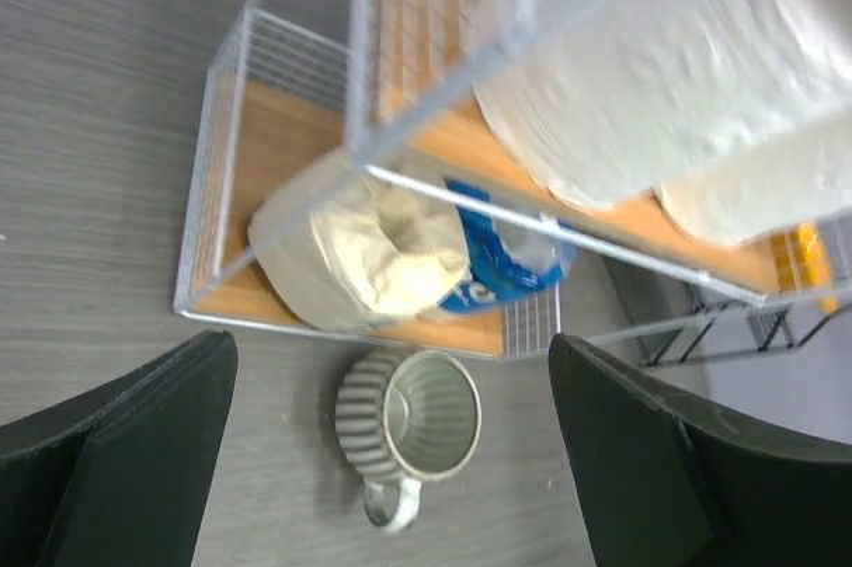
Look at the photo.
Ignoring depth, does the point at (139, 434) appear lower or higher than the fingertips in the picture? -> lower
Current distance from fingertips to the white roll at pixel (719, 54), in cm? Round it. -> 12 centimetres
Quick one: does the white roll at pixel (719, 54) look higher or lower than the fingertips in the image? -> higher
